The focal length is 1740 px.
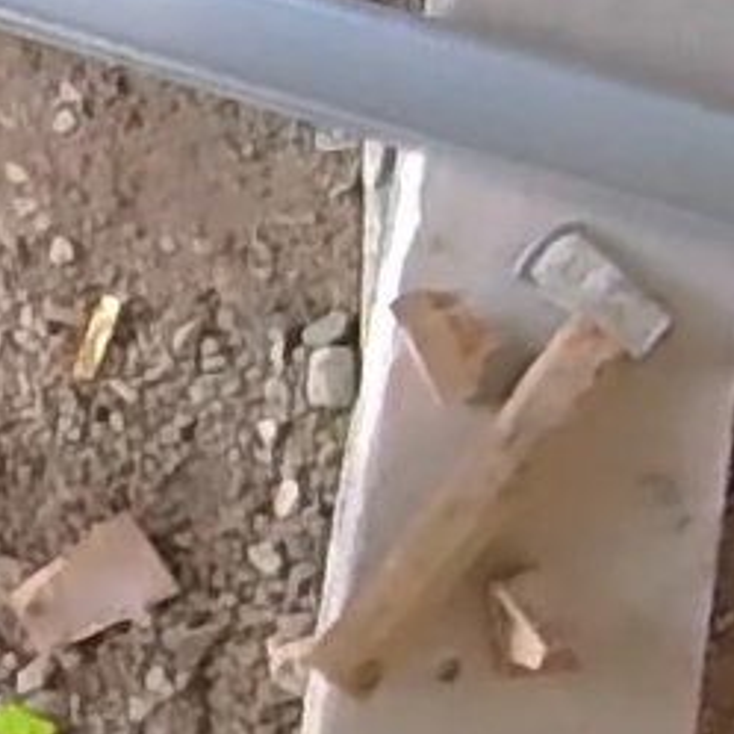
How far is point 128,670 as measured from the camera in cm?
116.9

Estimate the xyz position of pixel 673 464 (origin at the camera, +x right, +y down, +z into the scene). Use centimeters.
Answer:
(16.5, 5.1, 97.9)

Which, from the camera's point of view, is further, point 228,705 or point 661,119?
point 228,705

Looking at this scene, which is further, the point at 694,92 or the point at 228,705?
the point at 228,705

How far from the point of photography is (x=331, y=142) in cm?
122.5

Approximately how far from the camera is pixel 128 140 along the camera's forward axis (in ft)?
3.95

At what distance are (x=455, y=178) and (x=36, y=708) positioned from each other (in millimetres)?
460

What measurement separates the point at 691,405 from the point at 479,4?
253 mm

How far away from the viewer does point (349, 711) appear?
0.95 metres

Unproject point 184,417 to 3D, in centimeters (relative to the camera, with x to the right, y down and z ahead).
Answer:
(-12.4, 3.4, 118.6)

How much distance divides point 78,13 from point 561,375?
338 mm

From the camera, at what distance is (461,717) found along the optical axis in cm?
95.5

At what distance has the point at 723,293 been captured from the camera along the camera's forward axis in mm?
974

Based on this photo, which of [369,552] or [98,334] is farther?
[98,334]

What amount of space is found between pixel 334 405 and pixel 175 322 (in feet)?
0.40

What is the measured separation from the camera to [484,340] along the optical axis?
977mm

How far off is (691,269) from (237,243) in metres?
0.35

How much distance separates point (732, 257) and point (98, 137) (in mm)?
462

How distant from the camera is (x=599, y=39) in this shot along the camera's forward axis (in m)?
0.99

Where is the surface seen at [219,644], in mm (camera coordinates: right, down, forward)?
(-98, 182, 1173)

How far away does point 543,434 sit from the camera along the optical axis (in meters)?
0.95
